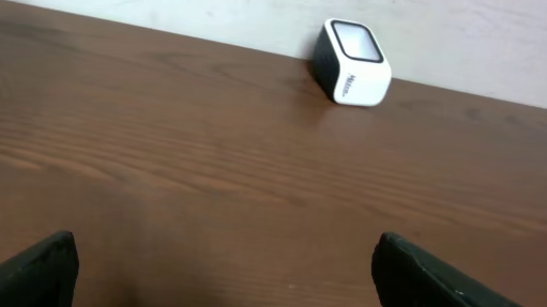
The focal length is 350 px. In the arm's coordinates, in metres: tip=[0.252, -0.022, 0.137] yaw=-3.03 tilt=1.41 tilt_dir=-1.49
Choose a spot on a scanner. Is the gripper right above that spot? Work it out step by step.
Scanner: at (355, 62)
Spot straight below the gripper: below the picture
Gap right in the picture ≈ 0.203 m
Gap up in the picture ≈ 0.383 m
Picture right, in the arm's axes = (cos(yaw), sin(yaw)) = (cos(-3.03), sin(-3.03)) = (-0.994, -0.111)
Picture up, in the arm's axes = (-sin(yaw), cos(yaw)) = (0.111, -0.994)
Move = gap right × picture right + gap up × picture up = 0.203 × (-0.994, -0.111) + 0.383 × (0.111, -0.994) = (-0.159, -0.403) m
New position = tip + move = (0.252, -0.022) + (-0.159, -0.403) = (0.093, -0.425) m
Length of the move = √((-0.159)² + (-0.403)²) = 0.433 m
Lined up (within 0.02 m)? 0.433 ≥ 0.02, so no
